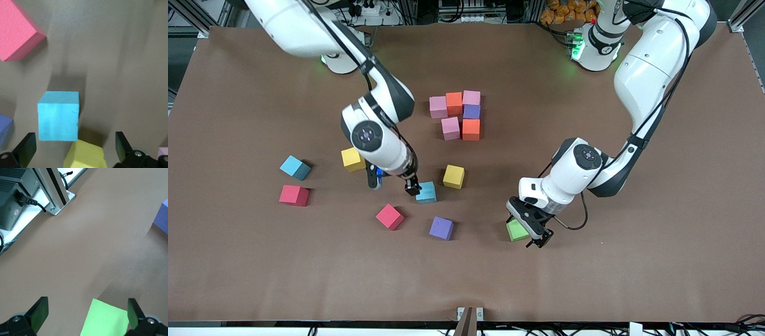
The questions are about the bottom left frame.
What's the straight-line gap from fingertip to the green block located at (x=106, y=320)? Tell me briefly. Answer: 5.2 cm away.
